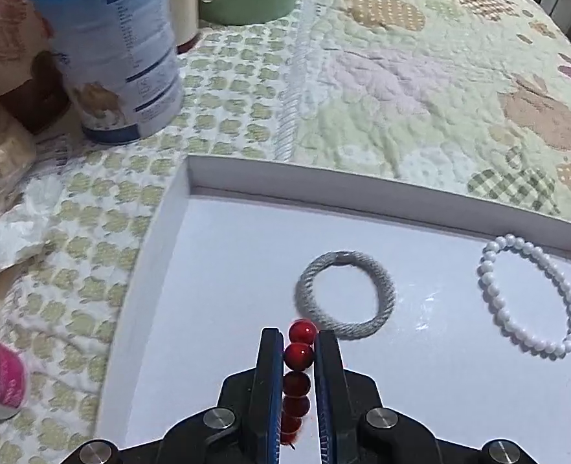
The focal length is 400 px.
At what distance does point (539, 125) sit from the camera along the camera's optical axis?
1.173ft

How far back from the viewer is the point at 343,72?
36.8 centimetres

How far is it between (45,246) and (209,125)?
16.3 cm

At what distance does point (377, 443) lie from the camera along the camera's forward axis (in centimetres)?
6.8

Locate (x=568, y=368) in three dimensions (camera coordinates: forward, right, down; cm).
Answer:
(22.5, 20.7, 9.8)

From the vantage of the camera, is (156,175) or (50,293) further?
(156,175)

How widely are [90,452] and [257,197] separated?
0.23m

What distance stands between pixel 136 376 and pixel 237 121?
0.704 ft

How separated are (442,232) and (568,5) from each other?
2.16 metres

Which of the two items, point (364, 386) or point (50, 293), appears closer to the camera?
point (364, 386)

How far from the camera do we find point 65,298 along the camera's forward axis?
0.780ft

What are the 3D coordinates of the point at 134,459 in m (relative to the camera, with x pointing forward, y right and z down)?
(0.065, -0.030, 0.044)

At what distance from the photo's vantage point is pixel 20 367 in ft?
0.67

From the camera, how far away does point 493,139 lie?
33.8 cm

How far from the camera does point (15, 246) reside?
228 millimetres

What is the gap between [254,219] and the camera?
275 mm

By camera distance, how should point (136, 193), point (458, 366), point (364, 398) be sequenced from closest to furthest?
1. point (364, 398)
2. point (458, 366)
3. point (136, 193)

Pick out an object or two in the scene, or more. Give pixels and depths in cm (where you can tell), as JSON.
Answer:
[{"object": "grey braided ring", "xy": [344, 296]}, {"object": "white tray", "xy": [235, 187], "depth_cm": 28.2}, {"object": "white bead bracelet", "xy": [529, 296]}, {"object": "red bead bracelet", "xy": [298, 376]}]
